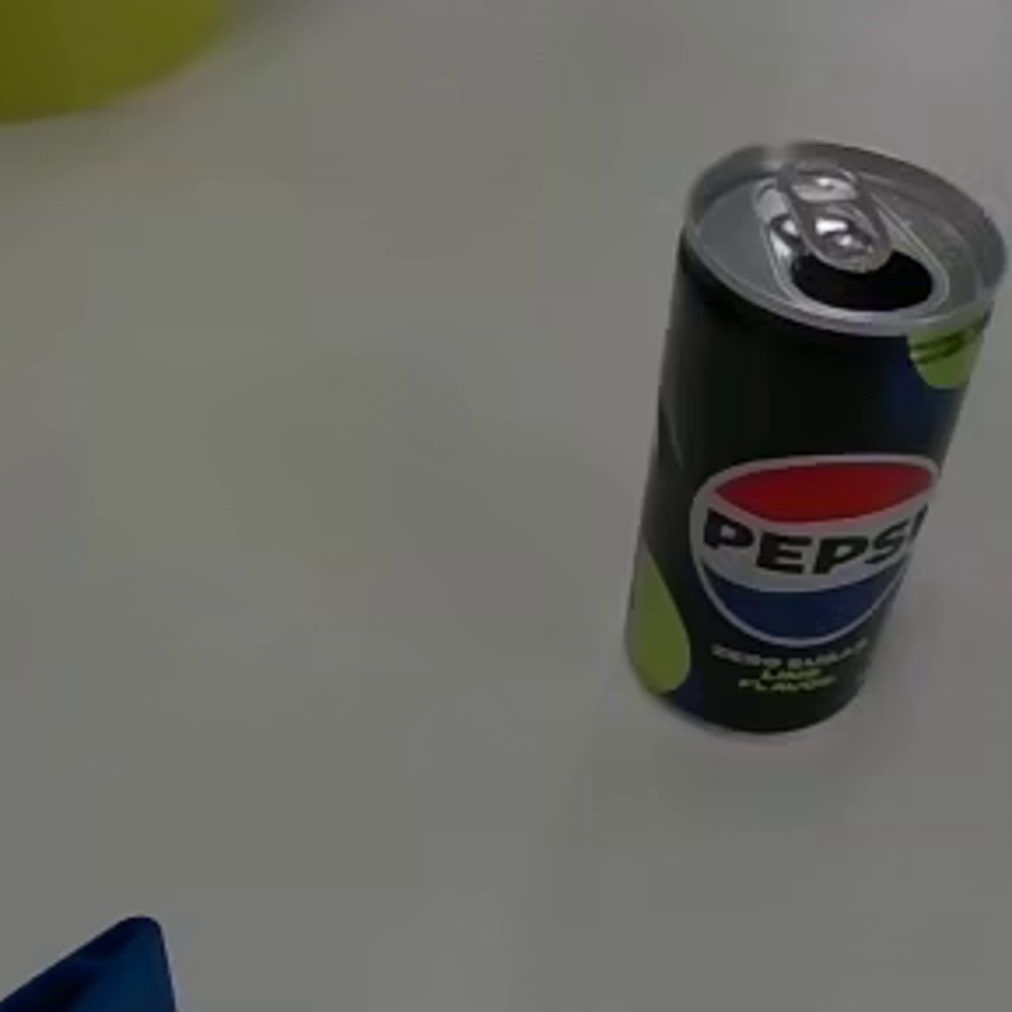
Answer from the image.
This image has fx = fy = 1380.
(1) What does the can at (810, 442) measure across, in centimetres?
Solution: 4.9 centimetres wide.
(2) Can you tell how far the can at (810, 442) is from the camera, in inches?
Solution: The camera is 8.6 inches from the can at (810, 442).
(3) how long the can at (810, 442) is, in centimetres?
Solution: It measures roughly 11.3 centimetres.
